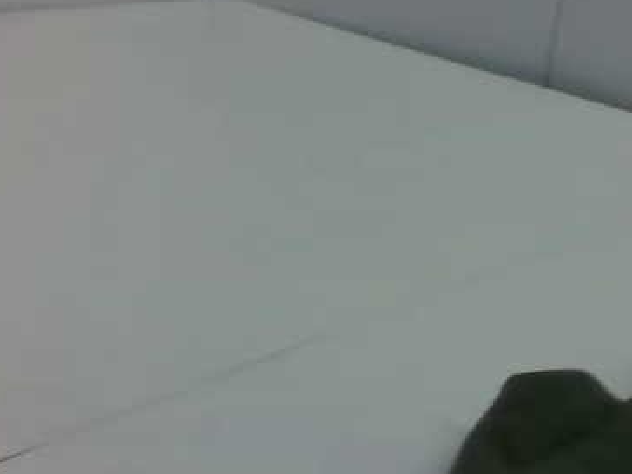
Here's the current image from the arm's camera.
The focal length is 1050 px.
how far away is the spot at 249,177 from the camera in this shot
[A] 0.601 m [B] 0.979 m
A
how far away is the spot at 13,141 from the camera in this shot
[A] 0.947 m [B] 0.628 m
B
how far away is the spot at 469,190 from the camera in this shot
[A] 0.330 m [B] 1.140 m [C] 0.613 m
C
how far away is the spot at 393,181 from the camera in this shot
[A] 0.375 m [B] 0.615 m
B
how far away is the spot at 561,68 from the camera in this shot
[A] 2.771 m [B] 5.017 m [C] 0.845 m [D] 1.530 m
C
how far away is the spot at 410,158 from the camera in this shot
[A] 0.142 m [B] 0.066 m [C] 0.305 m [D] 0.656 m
D
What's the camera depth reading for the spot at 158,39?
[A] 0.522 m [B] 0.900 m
B
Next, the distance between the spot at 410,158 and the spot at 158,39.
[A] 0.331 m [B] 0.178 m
A
